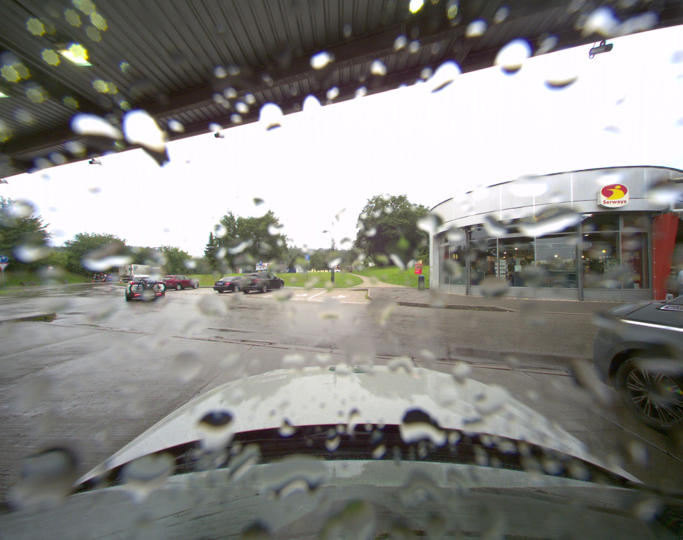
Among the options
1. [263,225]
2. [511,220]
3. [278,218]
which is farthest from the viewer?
[278,218]

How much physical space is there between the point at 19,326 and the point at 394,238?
4269cm

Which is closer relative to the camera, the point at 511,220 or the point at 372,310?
the point at 372,310

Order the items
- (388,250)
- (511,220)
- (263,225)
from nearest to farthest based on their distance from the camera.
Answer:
(511,220) → (388,250) → (263,225)

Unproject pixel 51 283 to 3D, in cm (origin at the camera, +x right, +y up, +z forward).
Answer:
(-5081, -250, 4410)

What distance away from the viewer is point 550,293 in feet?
37.2

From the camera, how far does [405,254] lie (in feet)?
137

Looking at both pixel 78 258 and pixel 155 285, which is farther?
pixel 78 258

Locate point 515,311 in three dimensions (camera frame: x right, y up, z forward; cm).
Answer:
(602, -149, 907)

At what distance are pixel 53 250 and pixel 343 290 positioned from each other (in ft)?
209

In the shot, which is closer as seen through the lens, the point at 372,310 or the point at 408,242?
the point at 372,310

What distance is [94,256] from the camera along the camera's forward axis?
55.5m

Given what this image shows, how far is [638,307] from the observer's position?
8.45 ft

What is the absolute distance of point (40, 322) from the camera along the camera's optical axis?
861 centimetres

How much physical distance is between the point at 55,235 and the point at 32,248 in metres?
5.56

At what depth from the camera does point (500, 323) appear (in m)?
7.25

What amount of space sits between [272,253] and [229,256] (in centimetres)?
1031

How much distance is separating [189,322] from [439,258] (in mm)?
14282

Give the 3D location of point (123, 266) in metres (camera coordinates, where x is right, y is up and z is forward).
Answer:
(-54.24, 0.34, 62.31)

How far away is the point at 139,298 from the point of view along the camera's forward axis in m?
14.1

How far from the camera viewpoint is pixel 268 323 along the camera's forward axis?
759 cm

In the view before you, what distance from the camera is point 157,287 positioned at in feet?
48.3

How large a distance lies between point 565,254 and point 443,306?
1288 cm
